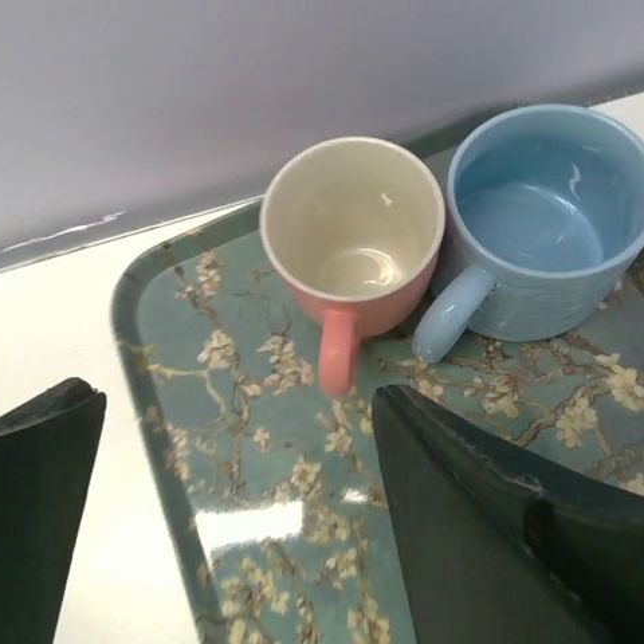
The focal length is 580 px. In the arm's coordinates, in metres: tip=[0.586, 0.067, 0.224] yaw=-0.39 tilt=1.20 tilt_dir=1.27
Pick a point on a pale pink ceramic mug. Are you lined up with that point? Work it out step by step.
Pale pink ceramic mug: at (354, 211)
Going straight down, the gripper lands at: (317, 456)
Gap right in the image ≈ 0.030 m
Gap up in the image ≈ 0.124 m
Image right, in the arm's axes = (cos(yaw), sin(yaw)) = (cos(-0.39), sin(-0.39)) = (0.925, -0.380)
Image up, in the arm's axes = (-sin(yaw), cos(yaw)) = (0.380, 0.925)
Move = gap right · image right + gap up · image up = 0.030 · (0.925, -0.380) + 0.124 · (0.380, 0.925) = (0.075, 0.103) m
New position = tip + move = (0.586, 0.067) + (0.075, 0.103) = (0.661, 0.170) m
Length of the move = √(0.075² + 0.103²) = 0.127 m
Lined up (within 0.02 m)? 0.127 ≥ 0.02, so no
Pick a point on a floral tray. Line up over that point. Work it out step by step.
Floral tray: at (623, 396)
Going straight down, the gripper lands at: (317, 456)
Gap right in the image ≈ 0.165 m
Gap up in the image ≈ 0.029 m
Image right, in the arm's axes = (cos(yaw), sin(yaw)) = (cos(-0.39), sin(-0.39)) = (0.925, -0.380)
Image up, in the arm's axes = (-sin(yaw), cos(yaw)) = (0.380, 0.925)
Move = gap right · image right + gap up · image up = 0.165 · (0.925, -0.380) + 0.029 · (0.380, 0.925) = (0.164, -0.036) m
New position = tip + move = (0.586, 0.067) + (0.164, -0.036) = (0.750, 0.031) m
Length of the move = √(0.164² + (-0.036)²) = 0.168 m
Lined up to begin with (within 0.02 m)? 0.168 ≥ 0.02, so no
